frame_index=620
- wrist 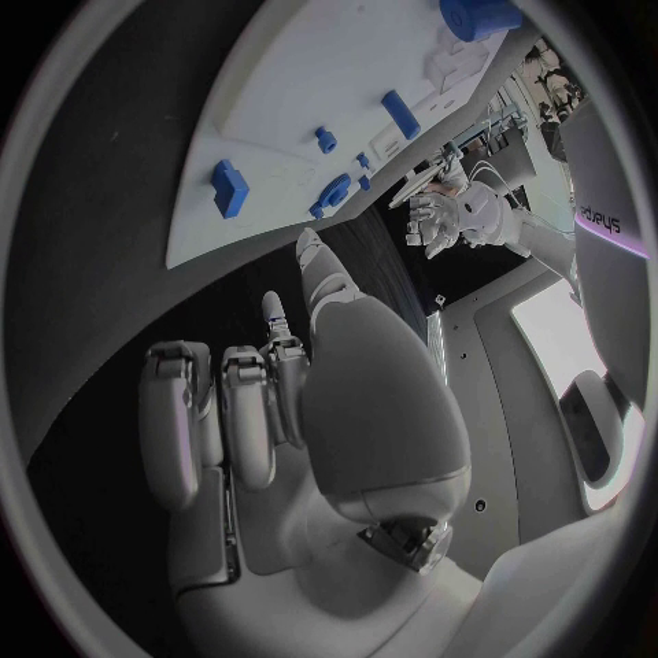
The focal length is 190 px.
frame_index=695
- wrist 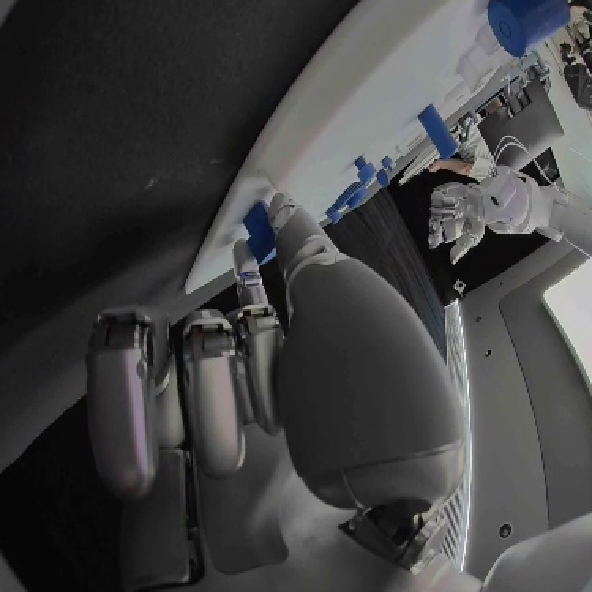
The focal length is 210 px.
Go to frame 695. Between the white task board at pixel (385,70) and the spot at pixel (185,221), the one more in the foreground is the white task board at pixel (385,70).
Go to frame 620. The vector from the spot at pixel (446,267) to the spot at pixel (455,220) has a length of 296 cm.
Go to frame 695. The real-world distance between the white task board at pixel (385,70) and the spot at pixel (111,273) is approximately 14 cm.
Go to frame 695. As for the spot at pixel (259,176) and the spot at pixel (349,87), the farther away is the spot at pixel (259,176).
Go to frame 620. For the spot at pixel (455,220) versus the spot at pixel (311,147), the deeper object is the spot at pixel (455,220).
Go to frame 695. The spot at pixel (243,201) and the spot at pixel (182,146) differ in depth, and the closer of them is the spot at pixel (182,146).
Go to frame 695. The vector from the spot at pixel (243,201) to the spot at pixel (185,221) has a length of 3 cm.
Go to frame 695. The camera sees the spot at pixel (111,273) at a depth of 8 cm.
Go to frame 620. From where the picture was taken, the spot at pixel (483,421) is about 126 cm away.
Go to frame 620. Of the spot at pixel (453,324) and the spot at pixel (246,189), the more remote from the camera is the spot at pixel (453,324).
